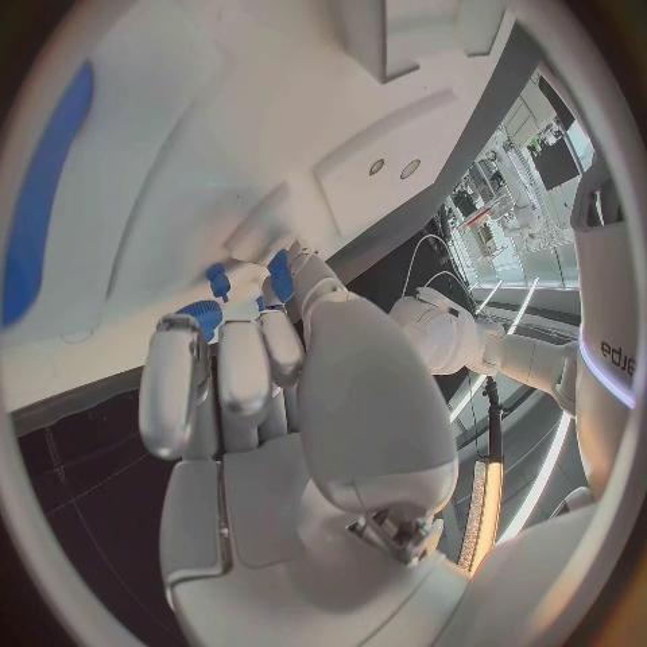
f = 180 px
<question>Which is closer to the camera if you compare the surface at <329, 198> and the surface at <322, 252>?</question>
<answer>the surface at <329, 198></answer>
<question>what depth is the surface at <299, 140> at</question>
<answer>0.072 m</answer>
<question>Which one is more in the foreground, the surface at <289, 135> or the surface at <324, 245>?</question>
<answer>the surface at <289, 135></answer>
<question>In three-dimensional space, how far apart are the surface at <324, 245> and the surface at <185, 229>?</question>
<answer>0.144 m</answer>
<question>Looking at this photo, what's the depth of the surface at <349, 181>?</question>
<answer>0.109 m</answer>
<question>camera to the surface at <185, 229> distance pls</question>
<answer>0.073 m</answer>
